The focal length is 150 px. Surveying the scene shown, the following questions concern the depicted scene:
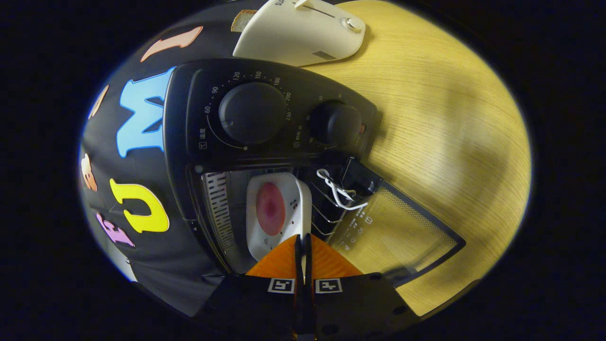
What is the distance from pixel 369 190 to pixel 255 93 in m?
0.135

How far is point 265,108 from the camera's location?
80 millimetres

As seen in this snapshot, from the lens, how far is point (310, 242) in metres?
0.122

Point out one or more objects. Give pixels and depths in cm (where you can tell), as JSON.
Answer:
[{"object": "large temperature knob", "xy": [252, 112], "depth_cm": 7.7}, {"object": "oven door", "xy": [402, 232], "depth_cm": 12.9}, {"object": "smaller knob", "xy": [337, 123], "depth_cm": 10.5}, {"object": "cavity wall", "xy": [220, 208]}, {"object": "cream-coloured toaster", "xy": [303, 32]}, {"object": "white tray", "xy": [279, 213]}]

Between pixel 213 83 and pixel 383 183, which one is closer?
pixel 213 83

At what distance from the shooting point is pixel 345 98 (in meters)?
0.115

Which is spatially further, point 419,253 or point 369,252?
point 369,252

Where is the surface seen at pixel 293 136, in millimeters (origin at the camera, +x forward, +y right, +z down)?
(109, -10, -30)

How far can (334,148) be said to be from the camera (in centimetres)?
13.6

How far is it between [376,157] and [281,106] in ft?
0.425

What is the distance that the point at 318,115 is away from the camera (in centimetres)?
10.6

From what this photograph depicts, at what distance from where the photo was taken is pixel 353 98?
4.72 inches

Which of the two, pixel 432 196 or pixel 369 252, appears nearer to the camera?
pixel 432 196

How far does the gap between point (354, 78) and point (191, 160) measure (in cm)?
23.1

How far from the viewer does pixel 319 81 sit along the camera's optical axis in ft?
0.316

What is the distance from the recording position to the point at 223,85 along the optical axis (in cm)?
6.6

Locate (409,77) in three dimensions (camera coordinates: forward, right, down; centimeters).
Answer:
(10.8, 11.8, -12.5)

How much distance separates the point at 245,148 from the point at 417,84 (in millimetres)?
188
